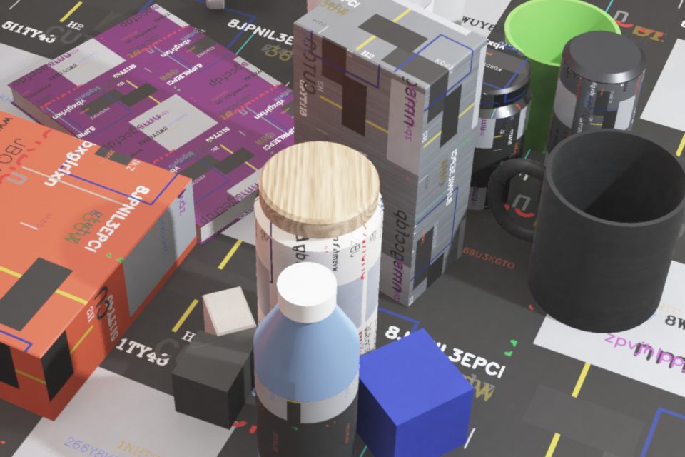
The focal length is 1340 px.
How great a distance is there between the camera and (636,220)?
0.888 metres

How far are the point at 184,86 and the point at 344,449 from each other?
0.357 metres

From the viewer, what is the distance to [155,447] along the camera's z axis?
2.576 ft

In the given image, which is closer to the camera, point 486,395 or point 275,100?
point 486,395

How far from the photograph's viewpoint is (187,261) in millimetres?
892

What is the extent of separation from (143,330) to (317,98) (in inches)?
7.33

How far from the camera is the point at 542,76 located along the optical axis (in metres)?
0.918

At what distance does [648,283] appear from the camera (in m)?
0.830

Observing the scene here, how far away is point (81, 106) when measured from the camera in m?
0.976

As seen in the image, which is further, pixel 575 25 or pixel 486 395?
pixel 575 25

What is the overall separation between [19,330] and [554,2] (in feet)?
1.469

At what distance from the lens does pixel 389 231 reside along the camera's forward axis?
83.3 cm

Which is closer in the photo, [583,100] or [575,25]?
[583,100]

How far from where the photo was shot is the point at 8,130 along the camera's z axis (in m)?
0.891

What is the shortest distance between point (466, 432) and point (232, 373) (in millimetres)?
141

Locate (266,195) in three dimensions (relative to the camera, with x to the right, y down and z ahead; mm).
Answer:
(-41, -18, 717)

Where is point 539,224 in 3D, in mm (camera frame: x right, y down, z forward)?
(124, -2, 842)
